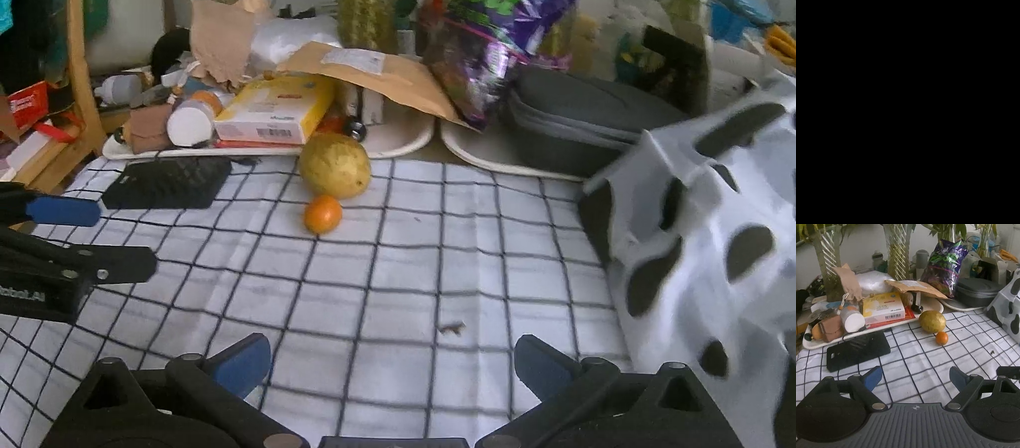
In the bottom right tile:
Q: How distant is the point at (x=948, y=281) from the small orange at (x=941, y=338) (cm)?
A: 21.5 cm
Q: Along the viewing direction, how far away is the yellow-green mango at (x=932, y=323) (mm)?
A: 280 mm
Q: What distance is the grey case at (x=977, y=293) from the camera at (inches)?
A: 13.4 in
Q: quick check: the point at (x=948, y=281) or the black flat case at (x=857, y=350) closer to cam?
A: the black flat case at (x=857, y=350)
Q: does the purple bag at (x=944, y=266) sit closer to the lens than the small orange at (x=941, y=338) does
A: no
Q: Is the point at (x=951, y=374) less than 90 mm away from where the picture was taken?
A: no
